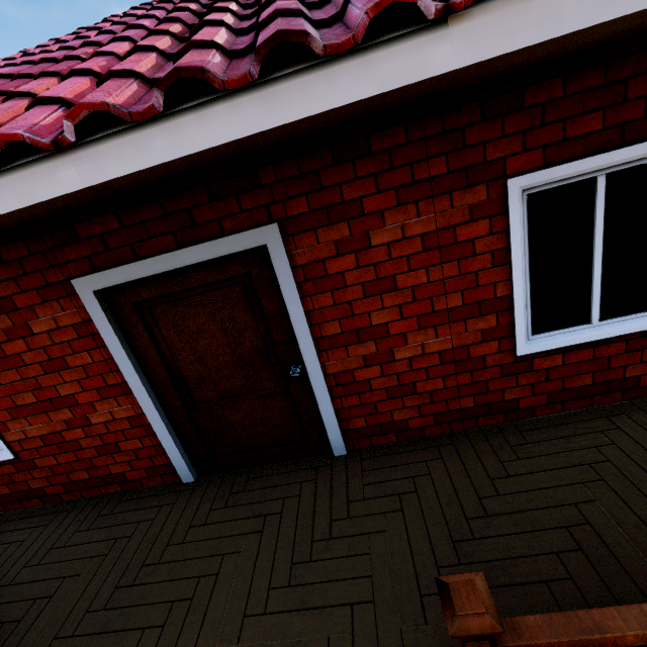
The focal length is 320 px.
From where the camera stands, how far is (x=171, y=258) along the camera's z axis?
8.23ft

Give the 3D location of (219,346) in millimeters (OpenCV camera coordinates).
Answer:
(-926, 203, 2891)

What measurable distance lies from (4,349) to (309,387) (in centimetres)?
277

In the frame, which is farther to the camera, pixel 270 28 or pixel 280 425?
pixel 280 425

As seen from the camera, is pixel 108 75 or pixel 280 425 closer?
pixel 108 75

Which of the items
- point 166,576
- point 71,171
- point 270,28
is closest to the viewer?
point 270,28

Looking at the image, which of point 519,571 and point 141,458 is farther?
point 141,458

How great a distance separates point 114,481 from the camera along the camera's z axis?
11.4ft

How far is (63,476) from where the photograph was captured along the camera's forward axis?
11.4 feet

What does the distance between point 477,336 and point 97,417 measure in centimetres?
361

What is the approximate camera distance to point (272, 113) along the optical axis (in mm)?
1621

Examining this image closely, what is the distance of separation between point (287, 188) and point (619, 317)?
9.24 ft

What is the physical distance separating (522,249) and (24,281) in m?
3.95

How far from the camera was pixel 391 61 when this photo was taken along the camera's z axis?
1.52 m

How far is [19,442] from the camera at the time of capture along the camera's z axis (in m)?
3.31

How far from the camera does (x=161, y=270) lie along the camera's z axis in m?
2.54

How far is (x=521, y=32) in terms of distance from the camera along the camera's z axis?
147 cm

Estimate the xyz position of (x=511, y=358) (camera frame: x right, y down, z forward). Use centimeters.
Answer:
(160, 30, 276)

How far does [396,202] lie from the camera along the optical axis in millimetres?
2334

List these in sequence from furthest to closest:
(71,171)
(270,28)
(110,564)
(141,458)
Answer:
1. (141,458)
2. (110,564)
3. (71,171)
4. (270,28)

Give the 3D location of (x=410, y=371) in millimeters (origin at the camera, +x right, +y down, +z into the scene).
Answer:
(768, 422, 2842)

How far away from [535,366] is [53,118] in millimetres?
3790

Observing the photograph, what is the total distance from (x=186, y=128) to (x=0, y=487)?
4.44 meters
